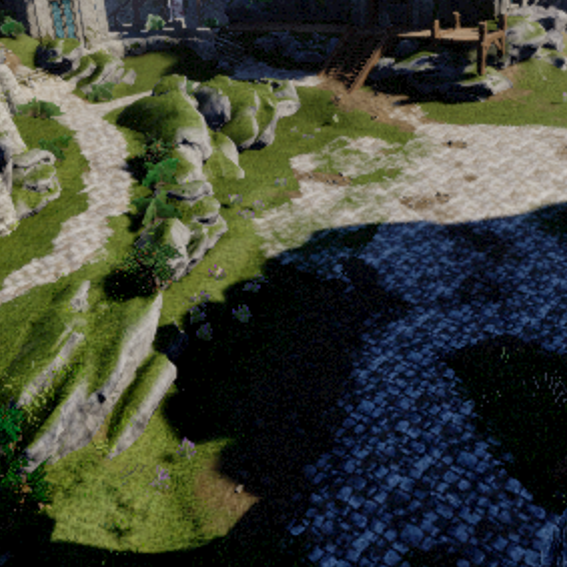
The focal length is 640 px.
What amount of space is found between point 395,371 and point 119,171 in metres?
15.3

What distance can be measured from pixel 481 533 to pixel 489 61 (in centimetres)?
3368

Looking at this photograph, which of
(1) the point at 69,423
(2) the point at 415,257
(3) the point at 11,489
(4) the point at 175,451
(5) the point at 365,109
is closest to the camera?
(3) the point at 11,489

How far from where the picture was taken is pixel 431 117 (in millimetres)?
39255

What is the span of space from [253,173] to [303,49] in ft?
53.4

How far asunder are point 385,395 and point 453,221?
1098 cm

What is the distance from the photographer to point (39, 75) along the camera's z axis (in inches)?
1493

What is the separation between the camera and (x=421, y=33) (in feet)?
138

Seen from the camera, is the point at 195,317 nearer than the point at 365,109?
Yes

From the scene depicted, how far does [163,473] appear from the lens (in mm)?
16940

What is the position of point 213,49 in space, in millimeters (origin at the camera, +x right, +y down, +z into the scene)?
(-5350, -18213, 47205)

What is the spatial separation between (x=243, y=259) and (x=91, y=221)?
6.22 metres

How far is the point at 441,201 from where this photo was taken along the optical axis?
97.2ft

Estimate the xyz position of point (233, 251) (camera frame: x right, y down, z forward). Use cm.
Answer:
(-208, -140, 2581)

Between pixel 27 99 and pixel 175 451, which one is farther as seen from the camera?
pixel 27 99

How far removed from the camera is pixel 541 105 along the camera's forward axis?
40.0 meters

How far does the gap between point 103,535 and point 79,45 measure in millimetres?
33749

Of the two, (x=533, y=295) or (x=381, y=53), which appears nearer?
(x=533, y=295)

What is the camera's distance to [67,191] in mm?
26630

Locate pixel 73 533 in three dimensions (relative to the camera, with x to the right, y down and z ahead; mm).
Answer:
(-4727, 5382, 14827)

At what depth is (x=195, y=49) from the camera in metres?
48.0

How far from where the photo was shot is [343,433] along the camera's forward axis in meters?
18.7

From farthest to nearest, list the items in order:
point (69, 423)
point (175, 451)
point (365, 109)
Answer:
point (365, 109)
point (175, 451)
point (69, 423)
